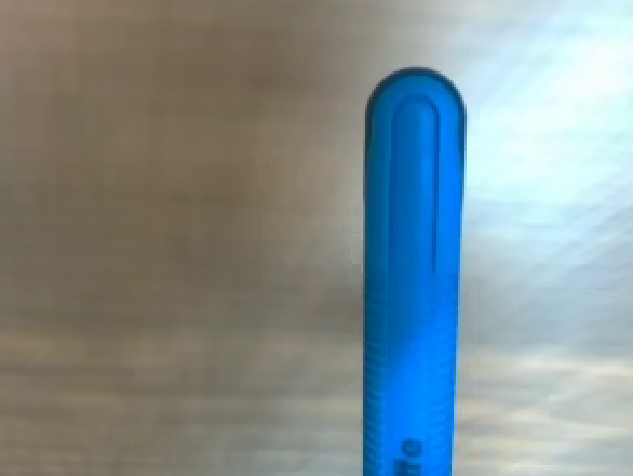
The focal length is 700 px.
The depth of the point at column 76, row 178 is 175 millimeters.
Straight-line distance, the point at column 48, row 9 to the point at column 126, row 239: 54 millimeters.
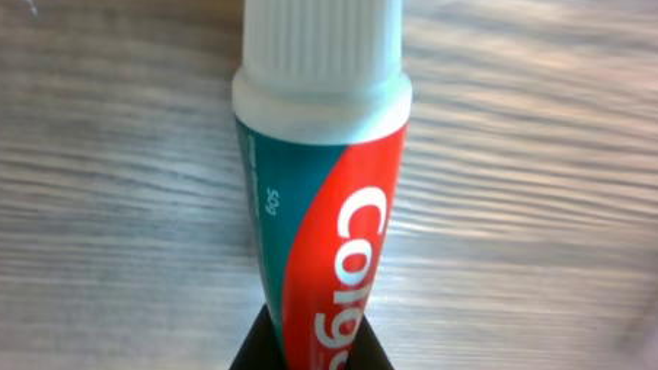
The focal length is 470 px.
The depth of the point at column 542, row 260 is 159 millimeters.
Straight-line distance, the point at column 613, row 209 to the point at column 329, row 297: 122 millimeters.
